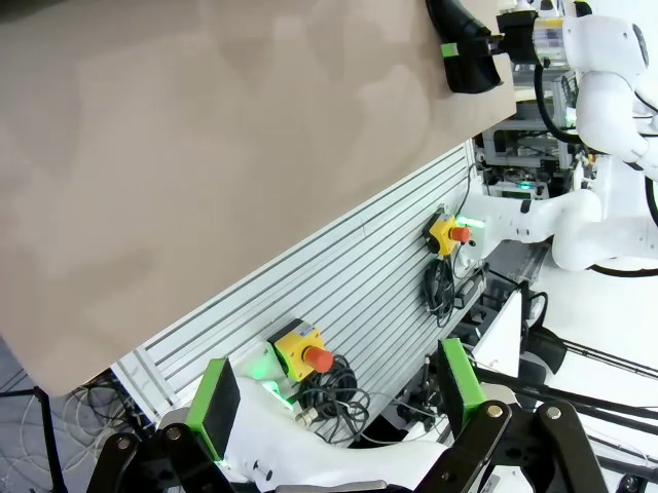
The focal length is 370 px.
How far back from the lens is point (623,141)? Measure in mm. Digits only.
412
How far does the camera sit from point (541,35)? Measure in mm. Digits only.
431
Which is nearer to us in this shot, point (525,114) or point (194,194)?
point (194,194)
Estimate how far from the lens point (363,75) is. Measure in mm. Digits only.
498
